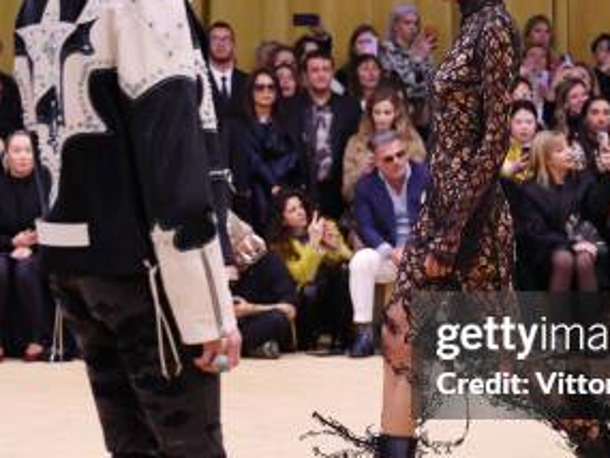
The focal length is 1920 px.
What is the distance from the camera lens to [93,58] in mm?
3567

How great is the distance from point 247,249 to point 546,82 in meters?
7.26

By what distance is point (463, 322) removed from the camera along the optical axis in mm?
5052

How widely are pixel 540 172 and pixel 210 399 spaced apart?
7.00 meters

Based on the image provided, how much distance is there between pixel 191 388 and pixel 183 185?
40 centimetres

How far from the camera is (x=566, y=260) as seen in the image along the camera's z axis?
10.2m

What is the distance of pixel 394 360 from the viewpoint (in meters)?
5.08

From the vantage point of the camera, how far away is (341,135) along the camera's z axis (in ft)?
37.5

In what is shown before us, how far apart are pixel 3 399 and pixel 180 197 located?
534 centimetres

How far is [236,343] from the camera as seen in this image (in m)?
3.62

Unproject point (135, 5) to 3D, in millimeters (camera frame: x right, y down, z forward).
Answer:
(-313, -414, 3539)

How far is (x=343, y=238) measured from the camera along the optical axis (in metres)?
10.9

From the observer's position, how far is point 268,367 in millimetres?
9850

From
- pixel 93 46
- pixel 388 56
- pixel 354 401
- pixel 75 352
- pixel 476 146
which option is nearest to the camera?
pixel 93 46

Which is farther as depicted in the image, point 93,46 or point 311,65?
point 311,65

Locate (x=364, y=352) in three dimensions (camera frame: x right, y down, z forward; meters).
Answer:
(0.32, 0.66, 10.21)

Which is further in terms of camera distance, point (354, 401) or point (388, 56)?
point (388, 56)

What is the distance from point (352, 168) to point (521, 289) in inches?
50.6

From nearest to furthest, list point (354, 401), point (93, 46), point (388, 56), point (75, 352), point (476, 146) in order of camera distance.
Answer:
point (93, 46)
point (476, 146)
point (354, 401)
point (75, 352)
point (388, 56)

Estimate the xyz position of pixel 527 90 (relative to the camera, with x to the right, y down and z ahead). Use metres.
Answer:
(1.35, -0.84, 11.59)

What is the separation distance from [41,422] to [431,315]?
3.20m

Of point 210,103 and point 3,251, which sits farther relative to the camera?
point 3,251

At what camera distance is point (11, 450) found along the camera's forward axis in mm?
7139
